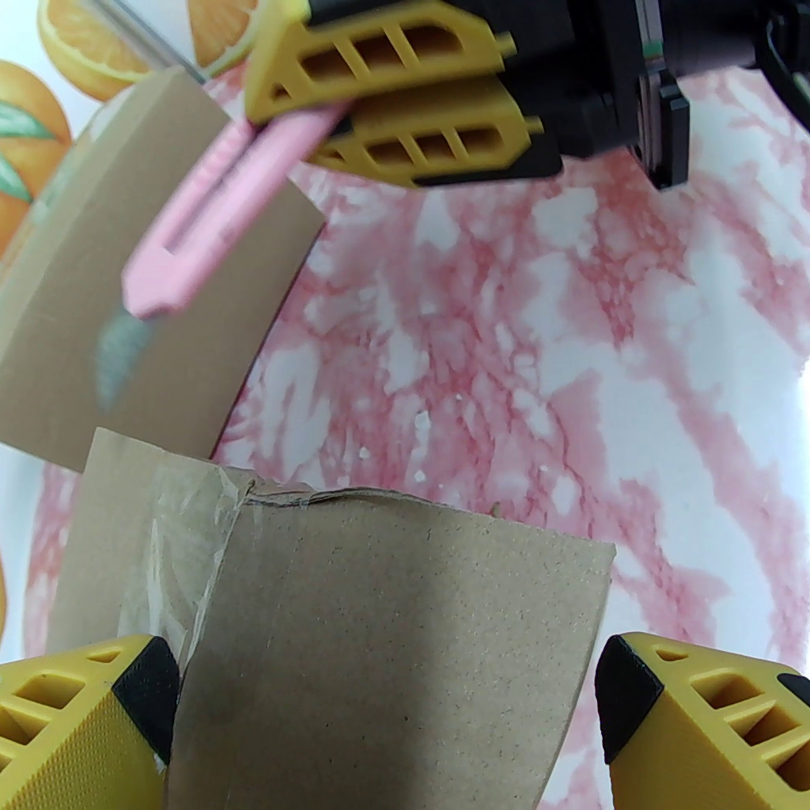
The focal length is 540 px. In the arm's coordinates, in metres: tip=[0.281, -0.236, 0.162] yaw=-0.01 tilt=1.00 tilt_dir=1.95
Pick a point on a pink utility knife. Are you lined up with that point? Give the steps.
Pink utility knife: pixel (241, 172)
Spot straight below the gripper: (533, 632)
Gap right in the image: about -0.010 m
Gap up in the image: about 0.097 m
Image right, in the arm's axes = (cos(yaw), sin(yaw)) = (cos(-0.01), sin(-0.01)) = (1.000, -0.010)
Image up, in the arm's axes = (-sin(yaw), cos(yaw)) = (0.010, 1.000)
Move = gap right * image right + gap up * image up = -0.010 * (1.000, -0.010) + 0.097 * (0.010, 1.000) = (-0.009, 0.097) m
New position = tip + move = (0.281, -0.236) + (-0.009, 0.097) = (0.272, -0.139) m
Length of the move = sqrt((-0.009)^2 + 0.097^2) = 0.097 m
Lined up (within 0.02 m)? 0.097 >= 0.02, so no
